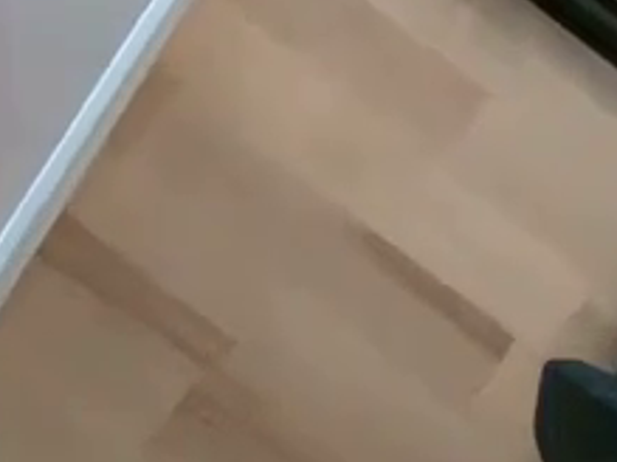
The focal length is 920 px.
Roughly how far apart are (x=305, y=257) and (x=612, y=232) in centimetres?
14.9

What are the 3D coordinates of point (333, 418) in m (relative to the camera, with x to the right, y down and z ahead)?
(0.009, 0.078, 0.382)

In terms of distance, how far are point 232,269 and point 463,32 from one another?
16.0 centimetres

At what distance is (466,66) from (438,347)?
0.13 meters

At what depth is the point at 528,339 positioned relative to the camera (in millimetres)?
417

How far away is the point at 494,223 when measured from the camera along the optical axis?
425 mm

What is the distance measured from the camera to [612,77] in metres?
0.46

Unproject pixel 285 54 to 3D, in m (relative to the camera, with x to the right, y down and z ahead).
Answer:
(-0.011, -0.078, 0.412)

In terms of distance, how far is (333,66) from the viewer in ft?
1.37

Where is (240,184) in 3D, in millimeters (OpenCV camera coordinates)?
(-30, -20, 392)

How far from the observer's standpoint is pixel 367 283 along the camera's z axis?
400 millimetres

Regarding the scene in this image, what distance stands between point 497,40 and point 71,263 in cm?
22.5

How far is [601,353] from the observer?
0.43 meters

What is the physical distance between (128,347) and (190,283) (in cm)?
3.7

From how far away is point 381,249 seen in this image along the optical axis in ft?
1.33

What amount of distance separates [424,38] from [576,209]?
105mm

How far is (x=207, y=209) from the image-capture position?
38.5 centimetres

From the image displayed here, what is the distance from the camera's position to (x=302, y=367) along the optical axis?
383mm
